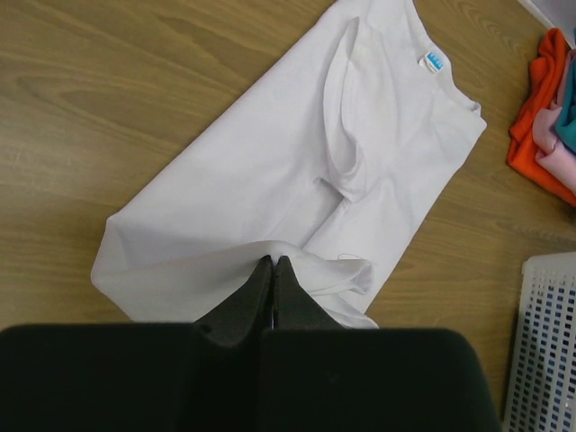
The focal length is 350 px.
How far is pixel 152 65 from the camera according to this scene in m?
0.255

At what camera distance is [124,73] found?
9.71 inches

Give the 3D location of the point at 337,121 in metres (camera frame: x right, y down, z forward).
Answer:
(0.045, -0.092, 0.331)

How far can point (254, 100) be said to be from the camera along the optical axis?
290 mm

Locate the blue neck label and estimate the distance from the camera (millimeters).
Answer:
(434,62), 391 millimeters

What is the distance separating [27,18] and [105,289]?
0.578ft

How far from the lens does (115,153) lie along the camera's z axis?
24.7 cm

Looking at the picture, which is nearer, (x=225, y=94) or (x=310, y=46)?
(x=225, y=94)

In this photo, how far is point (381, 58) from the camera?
355 millimetres

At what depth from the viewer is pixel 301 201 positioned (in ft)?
1.039

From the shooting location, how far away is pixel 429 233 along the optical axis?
0.412 m

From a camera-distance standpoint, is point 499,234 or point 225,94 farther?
point 499,234

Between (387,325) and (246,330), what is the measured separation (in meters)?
0.347

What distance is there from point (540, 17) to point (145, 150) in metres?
0.574

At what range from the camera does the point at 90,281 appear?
0.244 meters

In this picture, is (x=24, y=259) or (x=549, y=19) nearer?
(x=24, y=259)

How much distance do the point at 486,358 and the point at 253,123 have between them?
0.453 m

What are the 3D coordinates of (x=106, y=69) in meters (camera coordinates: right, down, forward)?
(-0.127, -0.104, 0.241)
